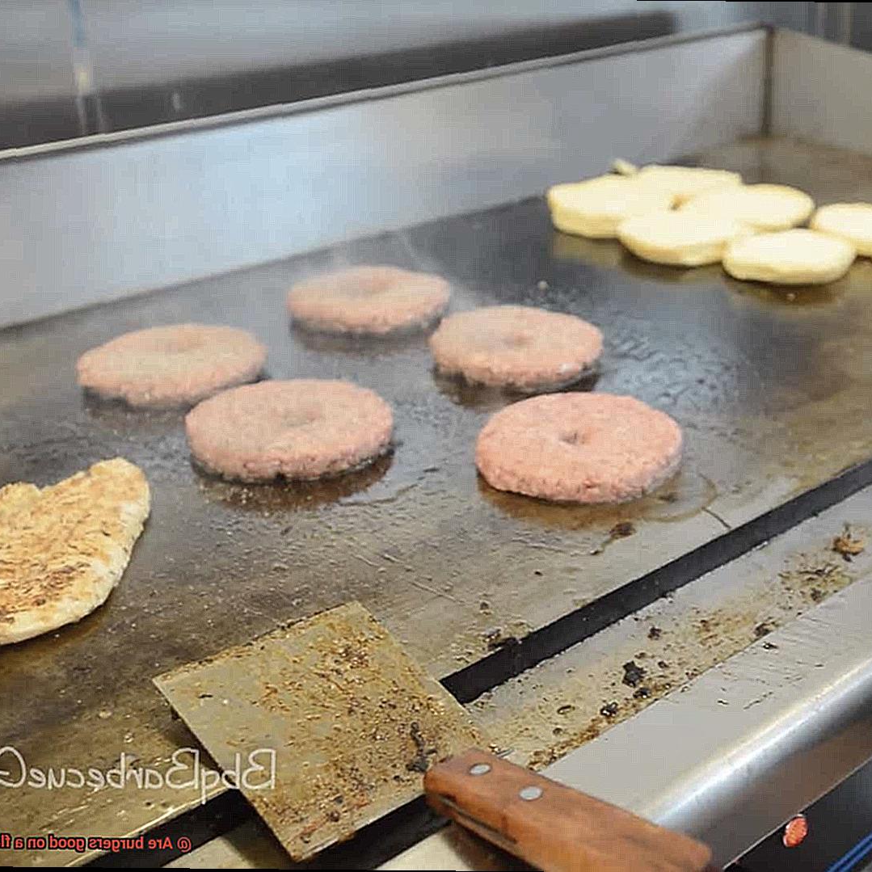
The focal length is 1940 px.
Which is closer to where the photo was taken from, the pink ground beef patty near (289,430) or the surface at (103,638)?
The surface at (103,638)
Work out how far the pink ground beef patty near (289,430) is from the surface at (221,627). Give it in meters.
0.186 m
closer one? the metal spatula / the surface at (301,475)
The metal spatula
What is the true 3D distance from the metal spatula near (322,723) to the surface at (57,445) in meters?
0.371 m
